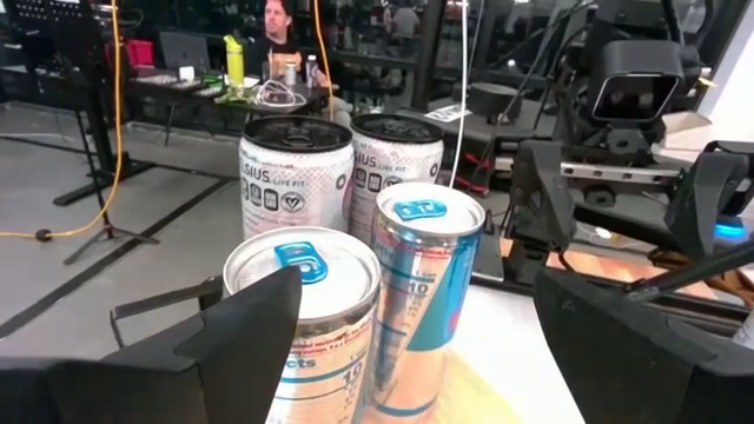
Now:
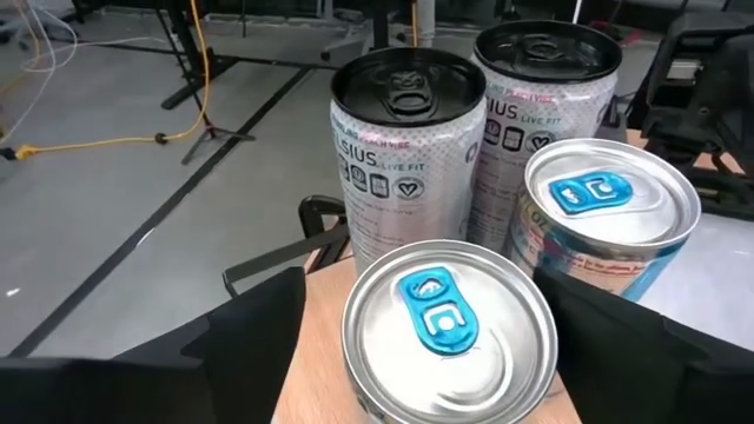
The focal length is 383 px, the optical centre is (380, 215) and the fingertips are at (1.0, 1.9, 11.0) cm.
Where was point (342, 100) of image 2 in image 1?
[251, 136]
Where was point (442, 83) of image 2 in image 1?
[323, 134]
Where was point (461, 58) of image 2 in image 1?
[338, 123]
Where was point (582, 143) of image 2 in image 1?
[420, 186]
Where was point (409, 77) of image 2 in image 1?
[300, 130]
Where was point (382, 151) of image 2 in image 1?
[274, 169]
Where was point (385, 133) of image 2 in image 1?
[277, 156]
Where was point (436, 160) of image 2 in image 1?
[313, 180]
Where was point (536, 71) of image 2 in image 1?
[388, 136]
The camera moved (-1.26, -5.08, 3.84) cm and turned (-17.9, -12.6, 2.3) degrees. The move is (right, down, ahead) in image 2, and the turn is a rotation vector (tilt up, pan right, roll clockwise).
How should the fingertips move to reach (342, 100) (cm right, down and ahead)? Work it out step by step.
Same point in image 1: (251, 136)
Lens distortion: small
Corrected for the turn = (251, 136) rotated by (17.9, 12.6, -2.3) degrees = (325, 10)
Parallax in y = 10 - 100 = -90 px
Pixels from centre = 10 - 215 = -205 px
Depth = (focal length * move down - pixels from centre * move ahead) / parallax = (383 * (-5.08) - (-205) * 3.84) / (-90) = (-1945.64 - (-787.2)) / (-90) = -1158.44 / (-90) = 12.9 cm
Right of the camera = (x - centre x) * depth / focal length = (342 - 380) * 12.9 / 383 = -1.3 cm
Down from the camera = (y - centre y) * depth / focal length = (100 - 215) * 12.9 / 383 = -3.9 cm
Offset = (right, down, depth) - fingertips = (-1.3, -3.9, 12.9) - (1.0, 1.9, 11.0) = (-2.3, -5.8, 1.9) cm
Between the fingers? no
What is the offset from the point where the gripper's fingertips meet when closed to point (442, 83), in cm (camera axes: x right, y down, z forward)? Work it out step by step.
Same point in image 1: (323, 134)
Lens distortion: small
Corrected for the turn = (323, 134) rotated by (17.9, 12.6, -2.3) degrees = (400, -2)
Parallax in y = -2 - 83 = -85 px
Pixels from centre = -2 - 215 = -217 px
Depth = (focal length * move down - pixels from centre * move ahead) / parallax = (383 * (-5.08) - (-217) * 3.84) / (-85) = (-1945.64 - (-833.28)) / (-85) = -1112.36 / (-85) = 13.1 cm
Right of the camera = (x - centre x) * depth / focal length = (442 - 380) * 13.1 / 383 = 2.1 cm
Down from the camera = (y - centre y) * depth / focal length = (83 - 215) * 13.1 / 383 = -4.5 cm
Offset = (right, down, depth) - fingertips = (2.1, -4.5, 13.1) - (1.0, 1.9, 11.0) = (1.1, -6.4, 2.1) cm
Between the fingers? no
